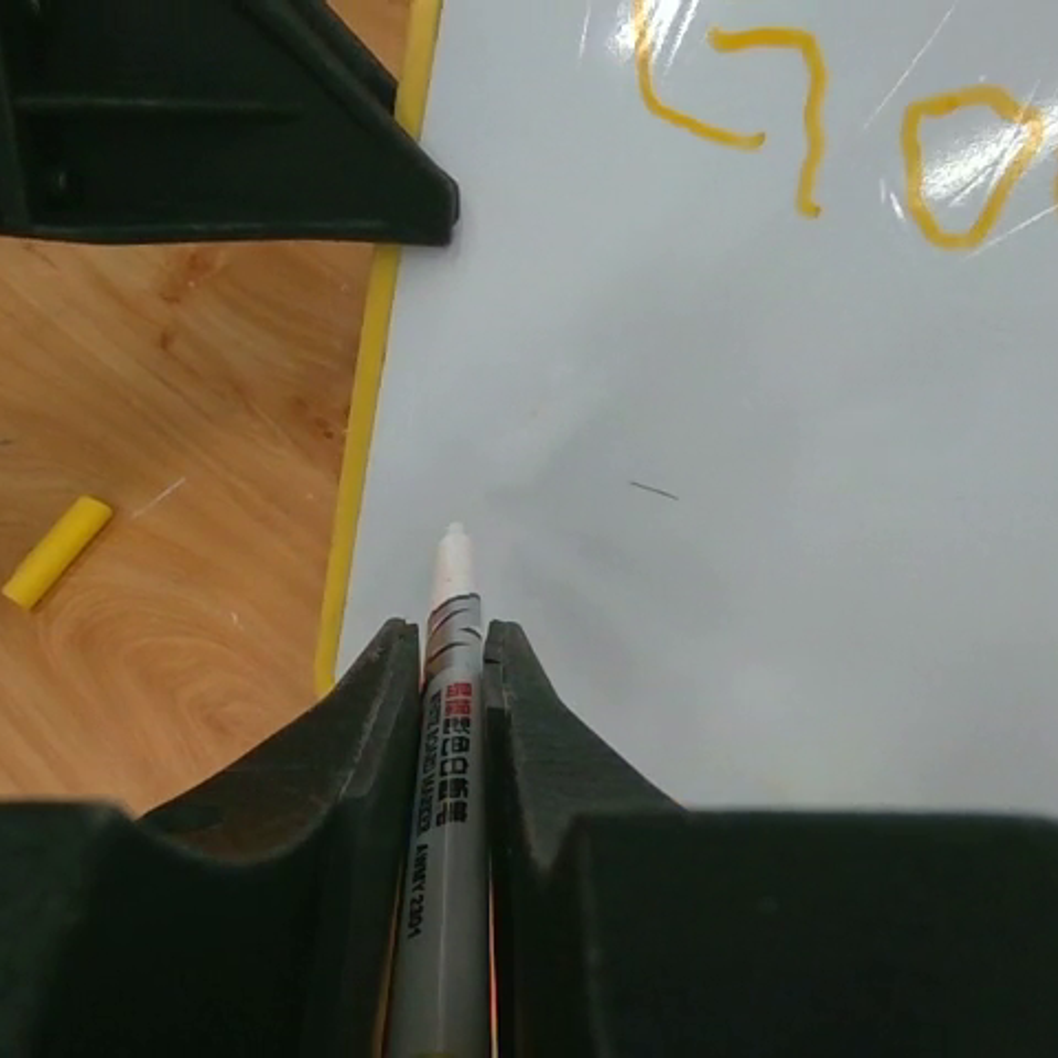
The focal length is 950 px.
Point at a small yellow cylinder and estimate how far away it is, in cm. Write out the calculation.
Pixel: (78, 527)
Edge pixels: (14, 600), (100, 500)
Apparent size = sqrt((100 - 14)**2 + (600 - 500)**2) = 132 px
Real size ~ 4.2 cm
Depth = focal length * real size / apparent size = 950 * 4.2 / 132 = 30.2 cm
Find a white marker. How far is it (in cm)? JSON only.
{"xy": [435, 959], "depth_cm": 8.6}
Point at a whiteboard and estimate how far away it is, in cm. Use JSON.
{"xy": [909, 395], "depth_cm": 18.2}
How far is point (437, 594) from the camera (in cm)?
16.3
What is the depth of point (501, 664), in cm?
12.5
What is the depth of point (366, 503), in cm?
23.5
